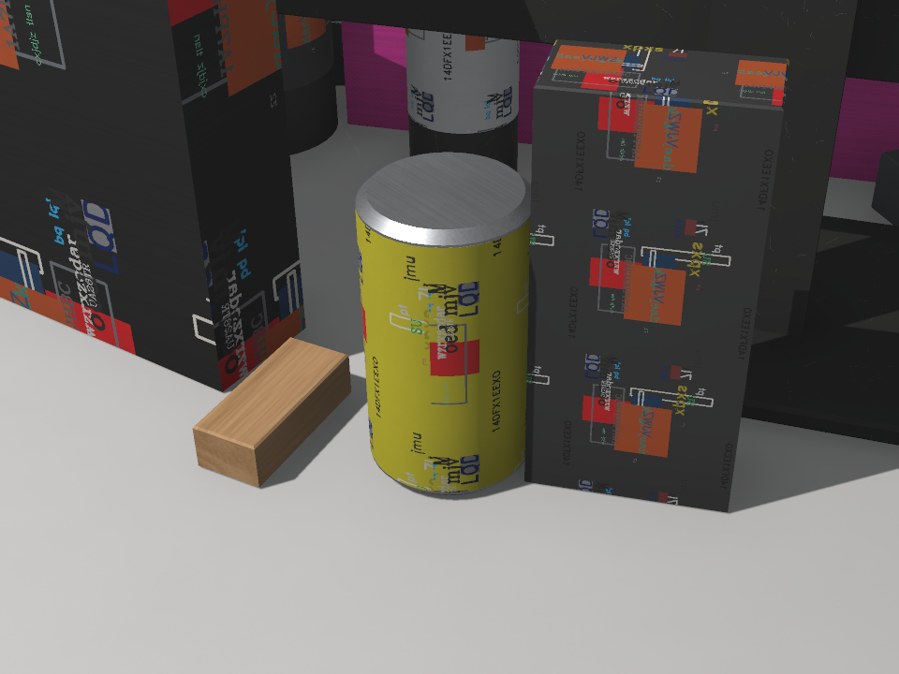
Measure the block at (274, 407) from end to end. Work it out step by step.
Actual size ≈ 7.4 cm
Edges: (212, 470), (332, 350)
Size in pixels = √((332 − 212)² + (470 − 350)²) = 170 px
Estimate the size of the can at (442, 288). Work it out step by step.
Actual size ≈ 13.3 cm
Edges: (442, 153), (442, 494)
Size in pixels = 494 − 153 = 341 px
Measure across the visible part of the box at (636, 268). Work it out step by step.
Actual size ≈ 8.1 cm
Edges: (529, 255), (759, 285)
Size in pixels = √((759 − 529)² + (285 − 255)²) = 232 px
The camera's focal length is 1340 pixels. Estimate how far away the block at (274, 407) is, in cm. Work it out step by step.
Depth = focal length × actual size / size in pixels = 1340 × 7.4 / 170 = 58.3 cm
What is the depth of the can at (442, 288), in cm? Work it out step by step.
Depth = focal length × actual size / size in pixels = 1340 × 13.3 / 341 = 52.3 cm
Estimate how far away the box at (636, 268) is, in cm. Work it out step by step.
Depth = focal length × actual size / size in pixels = 1340 × 8.1 / 232 = 46.8 cm
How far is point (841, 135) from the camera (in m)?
0.728
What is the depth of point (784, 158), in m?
0.556
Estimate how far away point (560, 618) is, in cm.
47.9
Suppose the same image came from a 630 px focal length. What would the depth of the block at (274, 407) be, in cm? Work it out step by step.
Depth = focal length × actual size / size in pixels = 630 × 7.4 / 170 = 27.4 cm
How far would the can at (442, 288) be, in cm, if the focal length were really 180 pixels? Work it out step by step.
Depth = focal length × actual size / size in pixels = 180 × 13.3 / 341 = 7.0 cm
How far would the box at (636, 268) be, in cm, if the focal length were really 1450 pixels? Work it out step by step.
Depth = focal length × actual size / size in pixels = 1450 × 8.1 / 232 = 50.6 cm
